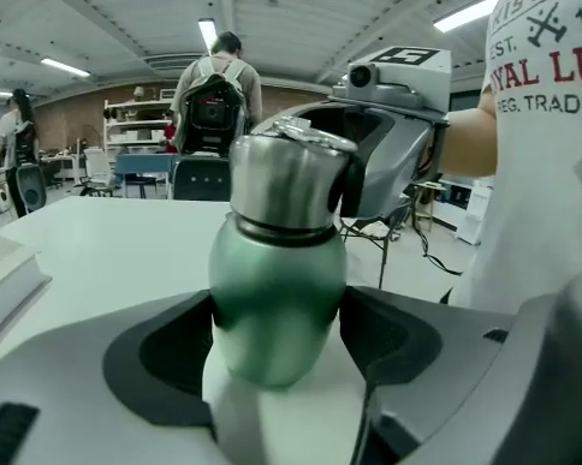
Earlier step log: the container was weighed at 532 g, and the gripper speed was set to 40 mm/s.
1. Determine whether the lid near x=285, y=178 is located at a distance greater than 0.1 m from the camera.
No.
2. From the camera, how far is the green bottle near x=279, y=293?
Approx. 0.063 m.
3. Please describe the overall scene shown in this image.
A gripper in the foreground holds a green bottle with a metallic lid, while a second grey device is positioned at the lid from the right. A white table extends to the left, and a person in a white printed shirt stands at the right edge. Behind them is a workshop-like room with shelves, chairs, ceiling lights and other people.
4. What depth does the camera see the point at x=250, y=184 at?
Approx. 0.055 m.
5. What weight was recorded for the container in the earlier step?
The recorded weight of the container was 532 g.
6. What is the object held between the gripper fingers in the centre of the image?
A green bottle with a metallic lid.
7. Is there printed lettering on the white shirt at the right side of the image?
Yes, there is.
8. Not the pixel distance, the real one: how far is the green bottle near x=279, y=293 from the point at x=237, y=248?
Approx. 0.022 m.
